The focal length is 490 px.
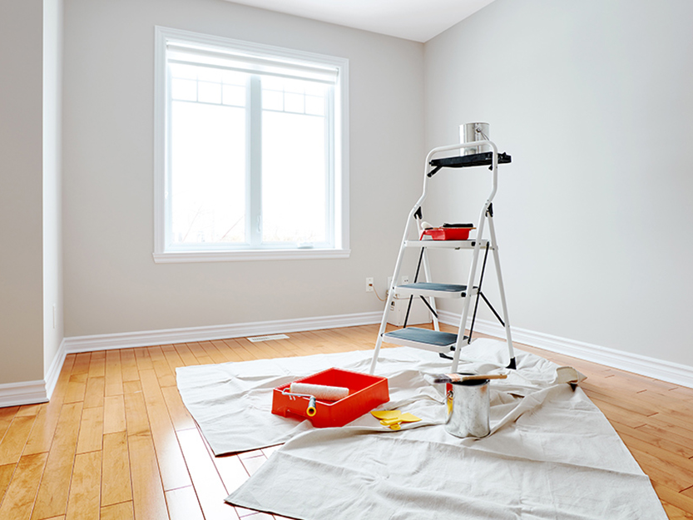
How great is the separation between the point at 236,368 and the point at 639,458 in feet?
6.18

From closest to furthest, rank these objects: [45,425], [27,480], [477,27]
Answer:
[27,480], [45,425], [477,27]

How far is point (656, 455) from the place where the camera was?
5.29ft

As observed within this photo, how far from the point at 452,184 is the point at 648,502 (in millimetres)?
2963

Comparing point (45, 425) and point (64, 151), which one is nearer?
point (45, 425)

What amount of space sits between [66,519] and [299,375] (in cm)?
133

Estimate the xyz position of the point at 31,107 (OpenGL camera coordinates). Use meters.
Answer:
(-1.38, 0.66, -2.13)

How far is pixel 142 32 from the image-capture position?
10.8 feet

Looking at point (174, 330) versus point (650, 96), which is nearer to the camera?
point (650, 96)

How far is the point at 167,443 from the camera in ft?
5.64

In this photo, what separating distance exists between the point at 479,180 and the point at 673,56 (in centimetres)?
144

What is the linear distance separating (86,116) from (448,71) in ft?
9.08

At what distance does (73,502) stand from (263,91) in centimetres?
315

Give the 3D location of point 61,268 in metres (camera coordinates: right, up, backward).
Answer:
(-1.77, -0.05, -3.03)

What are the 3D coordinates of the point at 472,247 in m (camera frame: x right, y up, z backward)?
(0.60, 0.06, -2.29)

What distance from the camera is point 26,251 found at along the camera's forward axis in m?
2.13

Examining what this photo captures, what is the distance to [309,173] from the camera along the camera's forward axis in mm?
3988

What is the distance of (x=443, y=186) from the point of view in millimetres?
4086

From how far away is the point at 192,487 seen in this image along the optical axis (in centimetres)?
142

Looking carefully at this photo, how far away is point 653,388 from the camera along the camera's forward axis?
238 centimetres

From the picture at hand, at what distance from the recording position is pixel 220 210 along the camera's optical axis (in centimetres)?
363

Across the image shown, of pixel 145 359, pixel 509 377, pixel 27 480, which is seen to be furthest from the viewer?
pixel 145 359

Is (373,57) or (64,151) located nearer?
(64,151)
